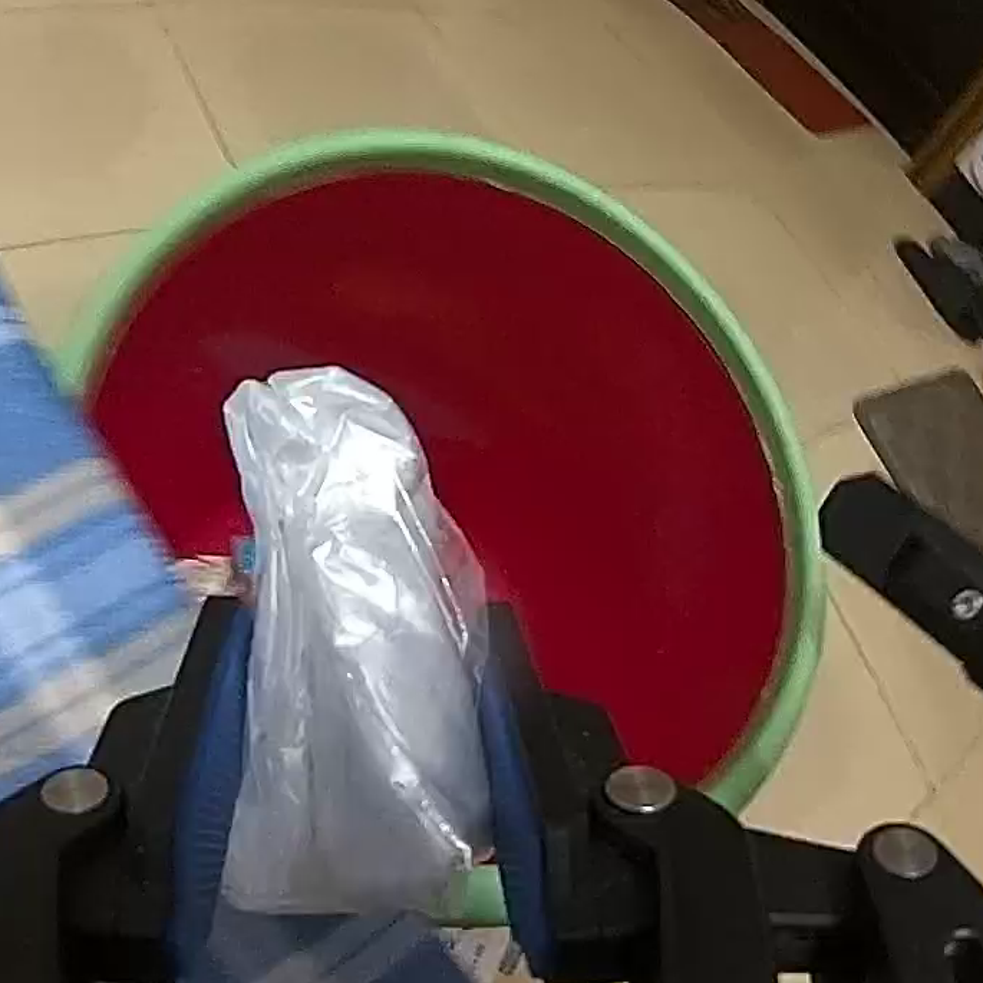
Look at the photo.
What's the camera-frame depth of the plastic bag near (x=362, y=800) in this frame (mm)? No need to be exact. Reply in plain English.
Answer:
The estimated depth of the plastic bag near (x=362, y=800) from the camera is 98 mm.
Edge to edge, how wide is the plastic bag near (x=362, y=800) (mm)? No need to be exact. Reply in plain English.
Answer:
Width-wise, the plastic bag near (x=362, y=800) comes in at 29 mm.
